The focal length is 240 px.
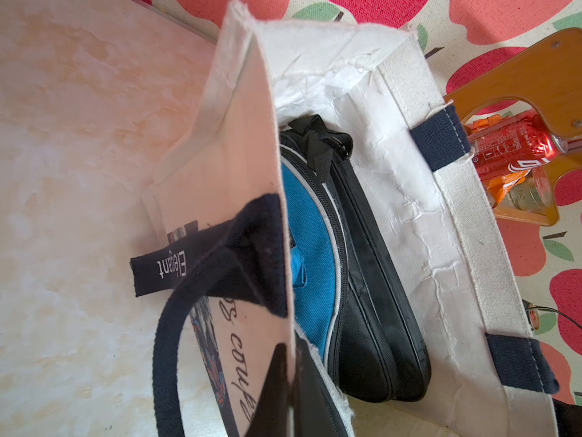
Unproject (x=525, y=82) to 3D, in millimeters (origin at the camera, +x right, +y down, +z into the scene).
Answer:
(263, -143, 278)

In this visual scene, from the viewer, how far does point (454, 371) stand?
0.236 metres

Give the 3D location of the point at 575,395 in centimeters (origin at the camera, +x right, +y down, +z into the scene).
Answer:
(65.7, 38.3, 58.5)

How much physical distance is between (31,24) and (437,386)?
0.551 meters

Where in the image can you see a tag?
(164,271)

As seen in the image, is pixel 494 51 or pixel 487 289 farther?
pixel 494 51

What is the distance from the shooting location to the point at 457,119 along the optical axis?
0.186m

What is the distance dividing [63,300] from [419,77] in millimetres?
366

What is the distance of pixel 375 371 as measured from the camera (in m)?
0.244

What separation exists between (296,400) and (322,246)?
4.63 inches

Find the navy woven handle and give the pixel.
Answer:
(167,359)

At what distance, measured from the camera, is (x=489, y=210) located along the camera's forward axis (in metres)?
0.201

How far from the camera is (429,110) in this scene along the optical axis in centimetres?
19.3

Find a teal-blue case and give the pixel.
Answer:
[313, 242]

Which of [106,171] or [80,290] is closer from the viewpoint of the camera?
[80,290]

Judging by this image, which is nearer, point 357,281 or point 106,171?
point 357,281

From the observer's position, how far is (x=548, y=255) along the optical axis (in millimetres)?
658

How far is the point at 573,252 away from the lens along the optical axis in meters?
0.623

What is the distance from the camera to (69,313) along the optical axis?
234mm

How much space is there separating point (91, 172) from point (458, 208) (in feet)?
1.203
